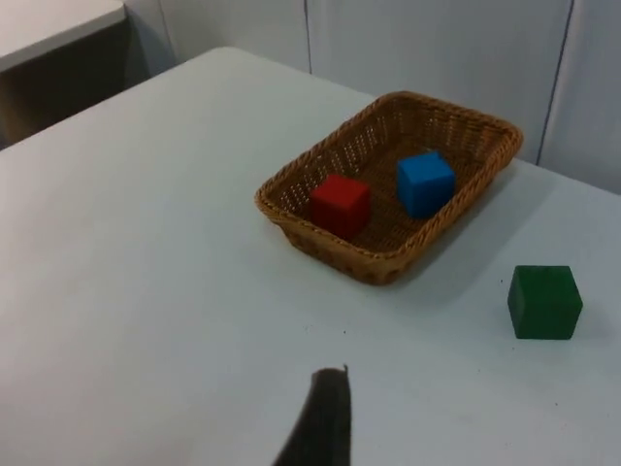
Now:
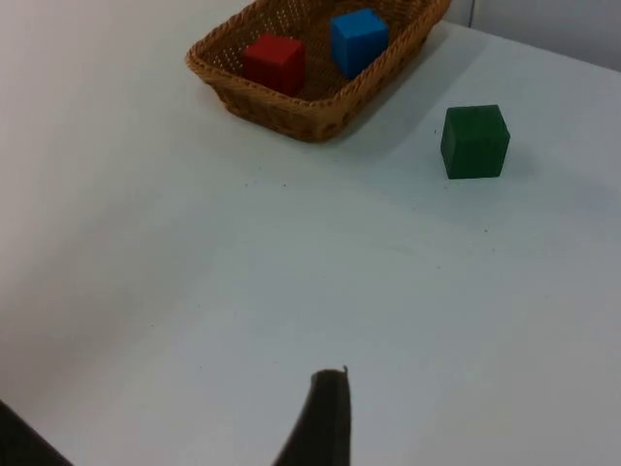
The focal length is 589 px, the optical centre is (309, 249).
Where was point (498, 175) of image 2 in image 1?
[569, 338]
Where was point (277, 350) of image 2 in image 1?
out of view
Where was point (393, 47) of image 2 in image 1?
[460, 195]
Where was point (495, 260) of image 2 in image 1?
[567, 441]
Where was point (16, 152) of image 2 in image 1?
[88, 280]
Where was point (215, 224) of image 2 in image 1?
[273, 373]
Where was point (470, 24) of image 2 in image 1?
[539, 156]
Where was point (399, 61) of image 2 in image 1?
[465, 206]
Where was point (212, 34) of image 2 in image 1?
[281, 172]
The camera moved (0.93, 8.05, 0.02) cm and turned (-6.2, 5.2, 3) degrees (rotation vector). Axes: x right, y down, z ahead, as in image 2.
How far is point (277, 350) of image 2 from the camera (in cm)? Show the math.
In image 1: out of view, so can't triangulate
Depth by eye ≈ 45.6 cm
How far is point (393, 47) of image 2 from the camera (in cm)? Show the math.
In image 1: (460, 195)
Lens distortion: small
With the camera's turn undone = (460, 195) rotated by (6.2, -5.2, -3) degrees = (401, 125)
Shift in y = 125 − 47 = 78 px
Pixels from centre = 125 − 249 = -124 px
Depth = (focal length × move down − pixels from centre × move ahead) / shift = (589 × 8.05 − (-124) × 0.02) / 78 = (4741.45 − (-2.48)) / 78 = 4743.93 / 78 = 60.8 cm
